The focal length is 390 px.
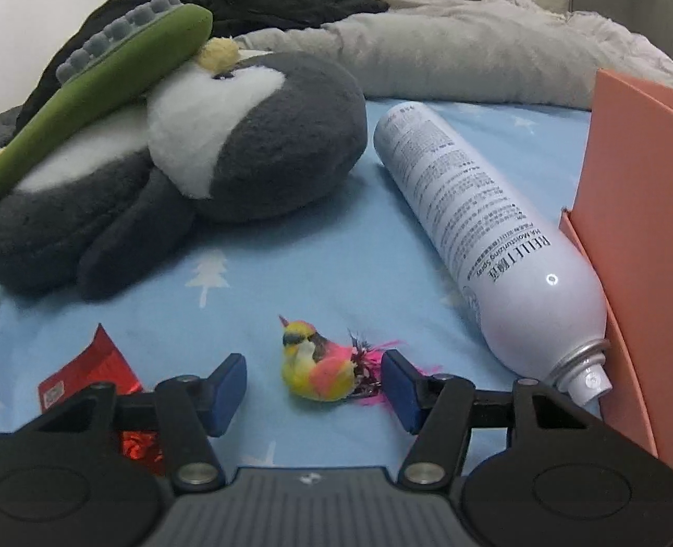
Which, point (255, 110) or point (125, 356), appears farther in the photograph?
point (255, 110)

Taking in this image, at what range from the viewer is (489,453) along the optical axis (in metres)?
0.119

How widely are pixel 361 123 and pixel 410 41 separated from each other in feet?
0.737

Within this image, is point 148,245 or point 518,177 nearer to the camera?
point 148,245

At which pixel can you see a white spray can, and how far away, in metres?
(478,218), 0.172 metres

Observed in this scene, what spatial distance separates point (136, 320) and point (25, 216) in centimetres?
9.5

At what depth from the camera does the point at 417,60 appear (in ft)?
1.237

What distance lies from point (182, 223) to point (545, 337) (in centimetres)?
20.3

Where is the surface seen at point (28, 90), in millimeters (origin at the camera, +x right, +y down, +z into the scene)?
(-1284, -776, 1109)

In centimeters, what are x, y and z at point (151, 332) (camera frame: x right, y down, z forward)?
(-9.8, 3.2, 18.8)

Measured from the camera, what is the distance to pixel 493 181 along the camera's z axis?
0.182 m

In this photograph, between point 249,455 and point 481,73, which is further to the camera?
point 481,73

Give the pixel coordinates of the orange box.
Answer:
[660,238]

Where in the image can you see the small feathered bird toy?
(318,369)

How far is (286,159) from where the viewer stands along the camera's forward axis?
0.205 m

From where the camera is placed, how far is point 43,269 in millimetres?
186

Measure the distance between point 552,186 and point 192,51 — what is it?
0.275 metres

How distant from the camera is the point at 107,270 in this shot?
0.656 ft

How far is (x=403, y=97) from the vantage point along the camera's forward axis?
1.348 ft

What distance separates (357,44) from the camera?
379mm
